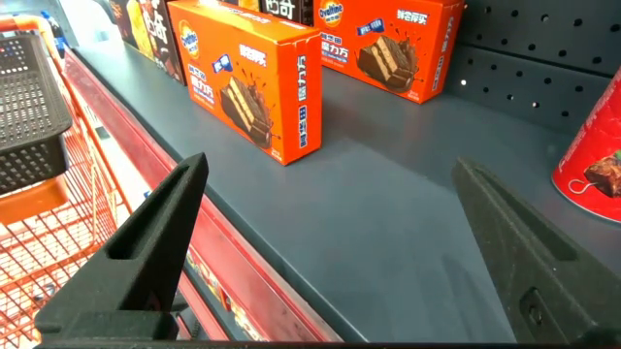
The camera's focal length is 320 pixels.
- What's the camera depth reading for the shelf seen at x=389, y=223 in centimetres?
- 22.2 centimetres
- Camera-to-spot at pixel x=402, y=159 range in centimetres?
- 27.4 centimetres
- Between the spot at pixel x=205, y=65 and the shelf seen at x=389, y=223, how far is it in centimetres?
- 21.1 centimetres
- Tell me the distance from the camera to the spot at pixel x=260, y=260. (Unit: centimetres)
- 19.0 centimetres
